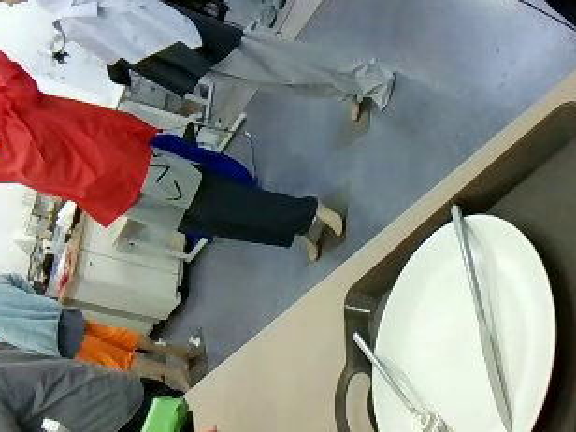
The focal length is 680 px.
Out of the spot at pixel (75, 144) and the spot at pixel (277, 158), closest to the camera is the spot at pixel (75, 144).
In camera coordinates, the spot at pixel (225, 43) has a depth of 251 centimetres.
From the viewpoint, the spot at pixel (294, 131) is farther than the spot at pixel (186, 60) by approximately 105 centimetres.
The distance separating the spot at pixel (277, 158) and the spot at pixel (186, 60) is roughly 122 centimetres.
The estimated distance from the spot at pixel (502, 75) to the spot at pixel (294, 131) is 168 centimetres.
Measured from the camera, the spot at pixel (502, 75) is 199 centimetres away.
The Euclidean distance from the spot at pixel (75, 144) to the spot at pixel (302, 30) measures 182 centimetres.
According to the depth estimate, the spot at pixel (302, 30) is 388 centimetres from the camera.
